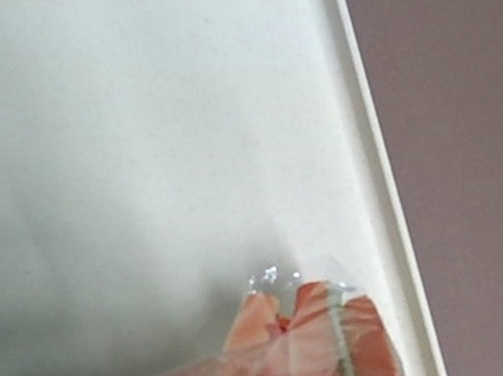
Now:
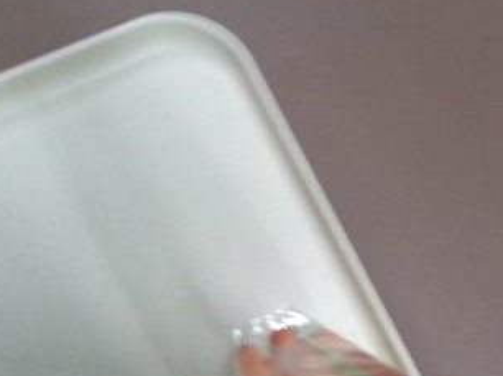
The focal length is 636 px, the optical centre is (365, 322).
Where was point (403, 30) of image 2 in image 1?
out of view
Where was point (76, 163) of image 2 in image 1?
[106, 10]
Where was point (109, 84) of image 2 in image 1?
out of view
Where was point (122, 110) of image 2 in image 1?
out of view
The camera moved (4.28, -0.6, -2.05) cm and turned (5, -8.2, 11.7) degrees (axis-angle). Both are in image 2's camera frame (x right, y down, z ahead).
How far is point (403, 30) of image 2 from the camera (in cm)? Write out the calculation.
Match in image 1: out of view, so can't triangulate
Depth by eye: about 28.7 cm
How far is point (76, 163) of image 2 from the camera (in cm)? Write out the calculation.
Match in image 1: (106, 10)
Lens distortion: small
Corrected for the turn = (106, 10) rotated by (-5, 8.2, -11.7) degrees = (166, 134)
Parallax in x = 166 - 76 = 90 px
Pixels from centre = 166 - 365 = -199 px
Depth = (focal length * move right - pixels from centre * move ahead) / parallax = (636 * 4.28 - (-199) * (-2.05)) / 90 = (2722.08 - 407.95) / 90 = 2314.13 / 90 = 25.7 cm
